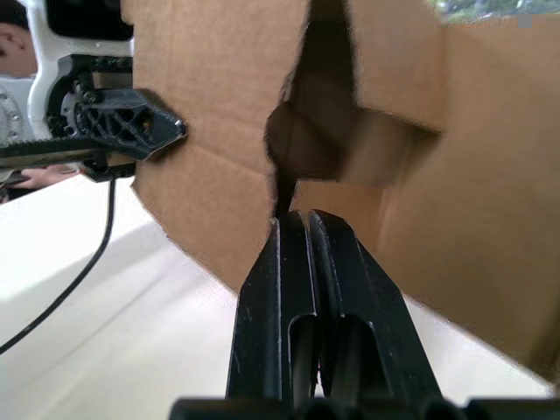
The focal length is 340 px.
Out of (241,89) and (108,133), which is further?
(108,133)

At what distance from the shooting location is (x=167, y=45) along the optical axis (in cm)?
12.1

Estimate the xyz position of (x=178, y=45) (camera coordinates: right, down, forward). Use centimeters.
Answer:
(-3.5, -5.6, 11.6)

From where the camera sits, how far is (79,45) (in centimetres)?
16.4

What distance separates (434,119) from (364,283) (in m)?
0.063

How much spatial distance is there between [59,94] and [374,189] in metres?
0.159

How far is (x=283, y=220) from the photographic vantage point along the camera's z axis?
0.307 ft

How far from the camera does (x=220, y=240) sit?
11.6 cm

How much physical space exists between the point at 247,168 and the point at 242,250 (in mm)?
26

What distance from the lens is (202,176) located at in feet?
0.384

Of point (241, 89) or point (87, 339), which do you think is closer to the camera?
point (241, 89)

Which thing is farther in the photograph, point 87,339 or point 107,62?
point 87,339

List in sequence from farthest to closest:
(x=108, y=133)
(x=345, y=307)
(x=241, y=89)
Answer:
1. (x=108, y=133)
2. (x=241, y=89)
3. (x=345, y=307)

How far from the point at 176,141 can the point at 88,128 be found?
0.062 meters

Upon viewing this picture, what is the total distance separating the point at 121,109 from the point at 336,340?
0.121 m

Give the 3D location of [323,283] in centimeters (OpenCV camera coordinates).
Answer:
(0.9, 1.5, 7.0)

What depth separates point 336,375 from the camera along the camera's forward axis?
0.208 ft

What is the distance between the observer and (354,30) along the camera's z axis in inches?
3.39

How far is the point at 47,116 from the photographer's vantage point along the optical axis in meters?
0.170

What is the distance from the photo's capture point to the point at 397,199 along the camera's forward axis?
4.98 inches

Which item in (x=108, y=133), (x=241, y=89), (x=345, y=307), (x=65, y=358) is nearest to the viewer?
(x=345, y=307)

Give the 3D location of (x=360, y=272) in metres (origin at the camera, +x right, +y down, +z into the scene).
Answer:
(0.016, 0.013, 0.068)

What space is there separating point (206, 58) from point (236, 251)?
0.062 meters
